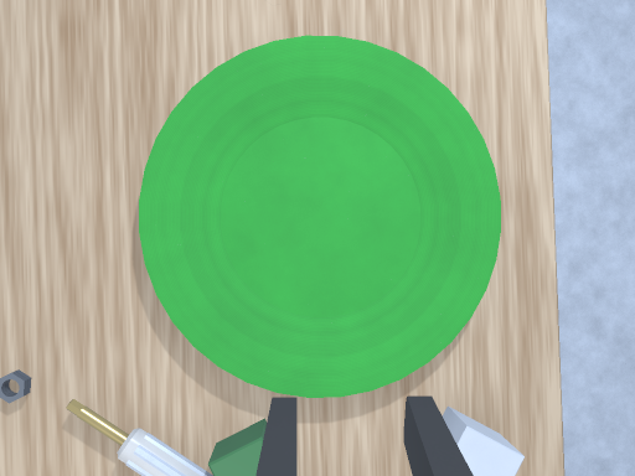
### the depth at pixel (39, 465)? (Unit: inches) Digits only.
15.1

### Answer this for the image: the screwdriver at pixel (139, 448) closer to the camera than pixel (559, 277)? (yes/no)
Yes.

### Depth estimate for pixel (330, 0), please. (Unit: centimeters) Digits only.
39.8

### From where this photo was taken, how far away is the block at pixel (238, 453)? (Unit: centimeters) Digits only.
34.9

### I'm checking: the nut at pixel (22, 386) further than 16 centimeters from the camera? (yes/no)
Yes.

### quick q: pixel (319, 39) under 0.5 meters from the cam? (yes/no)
Yes.

